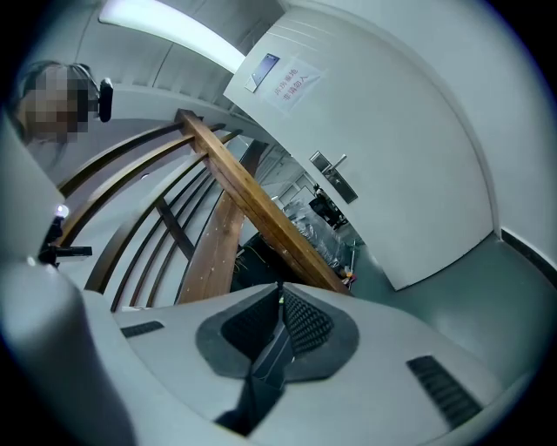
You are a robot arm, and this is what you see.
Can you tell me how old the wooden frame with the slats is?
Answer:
No, I can't tell its age.
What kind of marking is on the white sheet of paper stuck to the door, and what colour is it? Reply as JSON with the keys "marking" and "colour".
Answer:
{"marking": "writing", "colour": "pinkish red"}
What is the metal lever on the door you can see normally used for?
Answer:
It is normally used for opening and closing the door.
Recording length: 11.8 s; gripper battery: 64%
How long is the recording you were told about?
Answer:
The recording is 11.8 s long.
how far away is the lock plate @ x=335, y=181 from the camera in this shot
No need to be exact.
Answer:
Approx. 0.67 meters.
